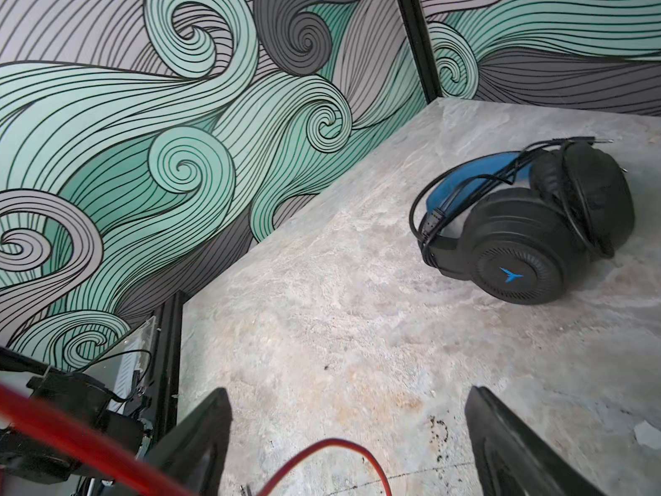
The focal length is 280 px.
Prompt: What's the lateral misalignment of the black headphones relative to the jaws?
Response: Right by 14.7 cm

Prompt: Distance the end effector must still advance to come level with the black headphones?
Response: 13.4 cm

